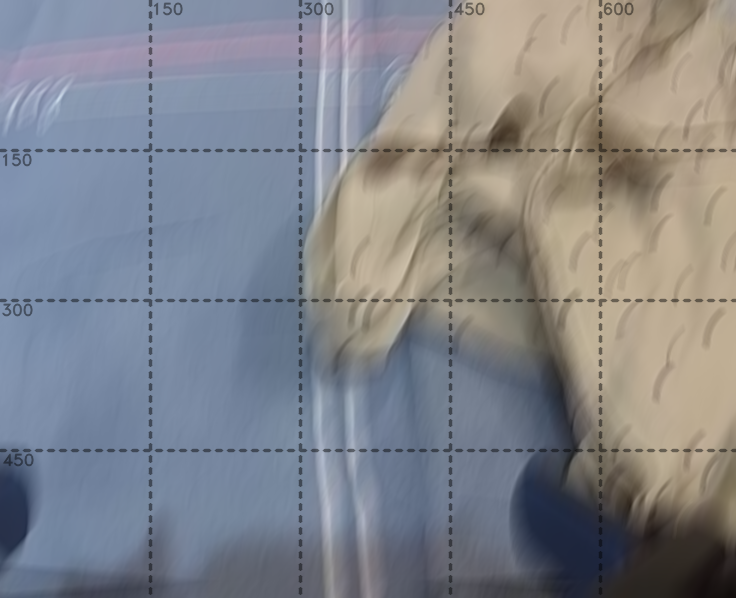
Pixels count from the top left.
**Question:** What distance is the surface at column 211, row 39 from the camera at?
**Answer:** 0.453 m

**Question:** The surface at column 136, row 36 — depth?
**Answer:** 0.456 m

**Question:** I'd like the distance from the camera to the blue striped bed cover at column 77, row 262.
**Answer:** 0.358 m

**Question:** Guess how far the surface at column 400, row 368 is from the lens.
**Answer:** 0.330 m

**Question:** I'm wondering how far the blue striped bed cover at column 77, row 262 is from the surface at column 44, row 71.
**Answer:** 0.162 m

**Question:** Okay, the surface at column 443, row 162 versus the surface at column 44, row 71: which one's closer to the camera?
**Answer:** The surface at column 443, row 162

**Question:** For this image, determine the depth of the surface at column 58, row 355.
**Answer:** 0.328 m

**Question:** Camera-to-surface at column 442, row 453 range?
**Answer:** 0.304 m

